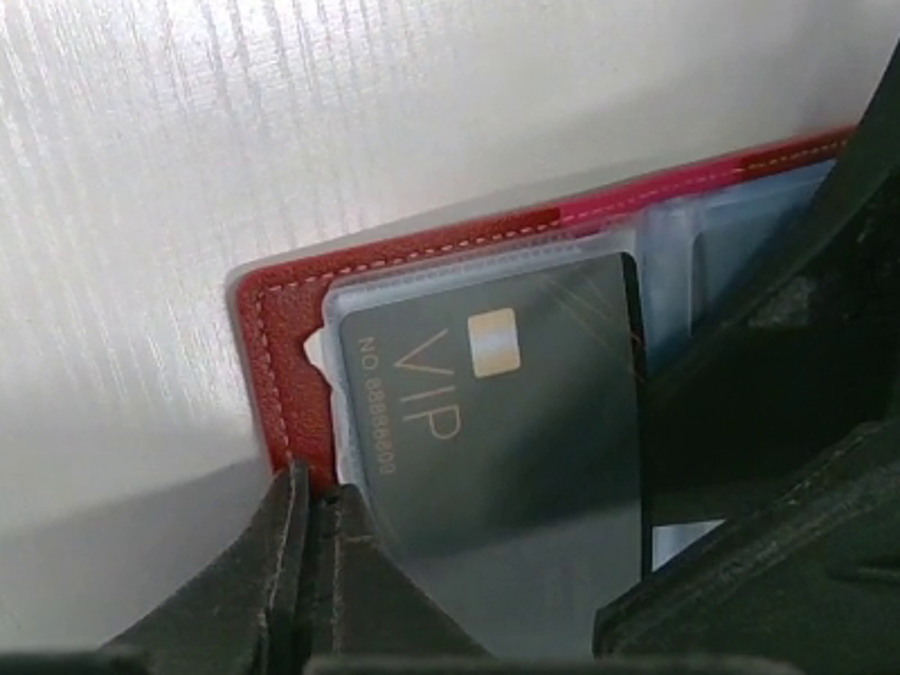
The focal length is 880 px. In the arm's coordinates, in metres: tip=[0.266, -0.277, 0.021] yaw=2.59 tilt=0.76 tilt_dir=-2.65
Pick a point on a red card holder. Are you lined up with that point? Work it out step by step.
Red card holder: pixel (277, 304)
Going straight down, the gripper lands at: (311, 491)
Gap right in the image ≈ -0.007 m
Gap up in the image ≈ 0.034 m
Image right, in the arm's axes = (cos(yaw), sin(yaw)) = (cos(2.59), sin(2.59)) = (-0.852, 0.524)
Image up, in the arm's axes = (-sin(yaw), cos(yaw)) = (-0.524, -0.852)
Move = gap right × image right + gap up × image up = -0.007 × (-0.852, 0.524) + 0.034 × (-0.524, -0.852) = (-0.012, -0.033) m
Goal = tip + move = (0.266, -0.277) + (-0.012, -0.033) = (0.254, -0.310) m
Length of the move = √((-0.012)² + (-0.033)²) = 0.035 m
Lined up (within 0.02 m)? 0.035 ≥ 0.02, so no
